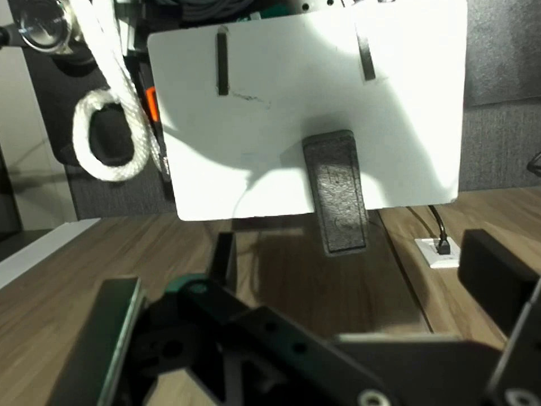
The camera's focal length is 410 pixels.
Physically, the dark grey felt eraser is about 123 millimetres in length.
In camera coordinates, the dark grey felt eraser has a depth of 395 millimetres.
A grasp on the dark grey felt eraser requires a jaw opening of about 48 millimetres.
